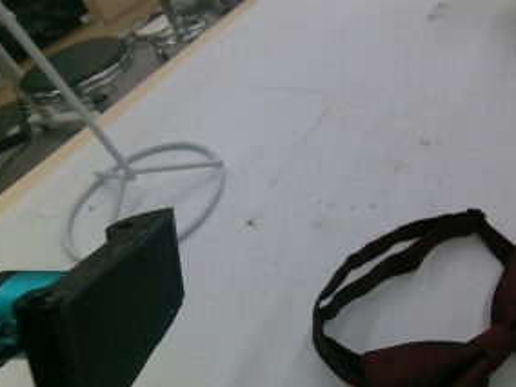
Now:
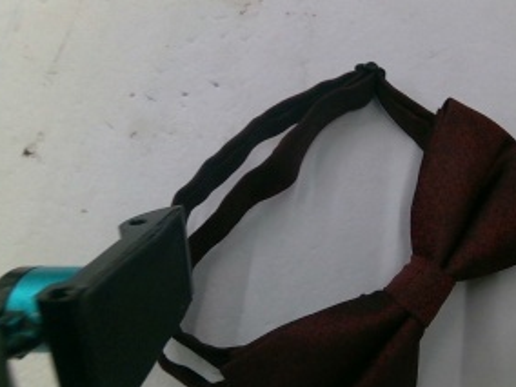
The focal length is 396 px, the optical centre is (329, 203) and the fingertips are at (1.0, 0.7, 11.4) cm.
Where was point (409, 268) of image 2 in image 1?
[487, 331]
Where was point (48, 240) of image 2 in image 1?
[251, 274]
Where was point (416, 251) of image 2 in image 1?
[493, 322]
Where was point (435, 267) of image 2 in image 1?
[505, 329]
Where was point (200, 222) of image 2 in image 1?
[353, 279]
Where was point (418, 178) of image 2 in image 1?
[499, 281]
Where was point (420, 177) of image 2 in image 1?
[501, 280]
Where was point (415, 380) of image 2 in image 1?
out of view
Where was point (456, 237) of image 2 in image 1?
out of view
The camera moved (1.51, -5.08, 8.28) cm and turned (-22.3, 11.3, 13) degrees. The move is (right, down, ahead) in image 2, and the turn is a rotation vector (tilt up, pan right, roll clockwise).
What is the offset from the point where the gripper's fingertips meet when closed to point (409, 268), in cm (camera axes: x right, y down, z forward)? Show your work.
Same point in image 1: (487, 331)
Lens distortion: small
With the camera's turn undone = (487, 331) rotated by (22.3, -11.3, -13) degrees = (404, 144)
Disparity in y = 144 - 268 = -124 px
Pixels from centre = 144 - 203 = -59 px
Depth = (focal length · move down - pixels from centre · move ahead) / disparity = (396 · (-5.08) - (-59) · 8.28) / (-124) = (-2011.68 - (-488.52)) / (-124) = -1523.16 / (-124) = 12.3 cm
Right of the camera = (x - centre x) · depth / focal length = (409 - 329) · 12.3 / 396 = 2.5 cm
Down from the camera = (y - centre y) · depth / focal length = (268 - 203) · 12.3 / 396 = 2.0 cm
Offset = (right, down, depth) - fingertips = (2.5, 2.0, 12.3) - (1.0, 0.7, 11.4) = (1.5, 1.3, 0.9) cm
Is that point where the fingertips would close? maybe
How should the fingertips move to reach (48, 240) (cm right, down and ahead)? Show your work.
Same point in image 1: (251, 274)
Lens distortion: small
With the camera's turn undone = (251, 274) rotated by (22.3, -11.3, -13) degrees = (167, 145)
Disparity in x = 167 - 48 = 119 px
Pixels from centre = 167 - 329 = -162 px
Depth = (focal length · move right - pixels from centre · move ahead) / disparity = (396 · 1.51 - (-162) · 8.28) / 119 = (597.96 - (-1341.36)) / 119 = 1939.32 / 119 = 16.3 cm
Right of the camera = (x - centre x) · depth / focal length = (48 - 329) · 16.3 / 396 = -11.6 cm
Down from the camera = (y - centre y) · depth / focal length = (240 - 203) · 16.3 / 396 = 1.5 cm
Offset = (right, down, depth) - fingertips = (-11.6, 1.5, 16.3) - (1.0, 0.7, 11.4) = (-12.6, 0.8, 4.9) cm
Is that point where the fingertips would close? no
